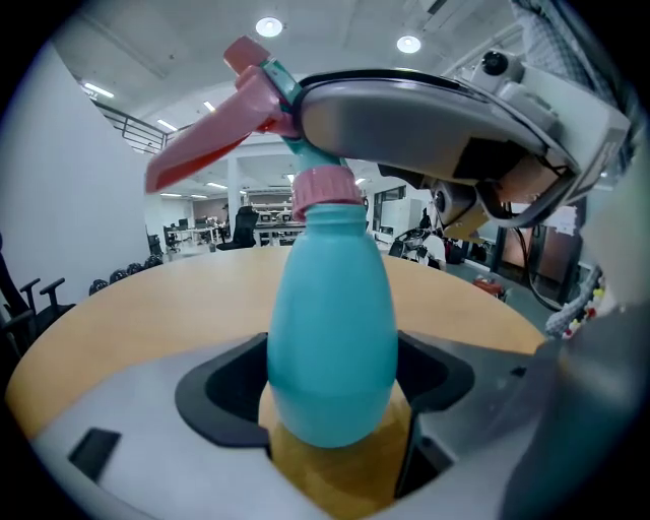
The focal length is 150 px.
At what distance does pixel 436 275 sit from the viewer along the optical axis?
365mm

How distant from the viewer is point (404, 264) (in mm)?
476

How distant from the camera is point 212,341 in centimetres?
14.3

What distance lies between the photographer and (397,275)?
1.232 feet

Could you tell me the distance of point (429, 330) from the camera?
6.64 inches

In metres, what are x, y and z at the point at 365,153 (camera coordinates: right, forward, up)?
(0.015, 0.054, 0.043)

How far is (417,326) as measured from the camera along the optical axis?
180 millimetres

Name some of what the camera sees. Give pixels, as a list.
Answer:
- spray bottle (332, 326)
- pink ridged collar (325, 188)

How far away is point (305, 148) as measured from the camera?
0.202 ft

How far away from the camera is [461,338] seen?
0.475 ft
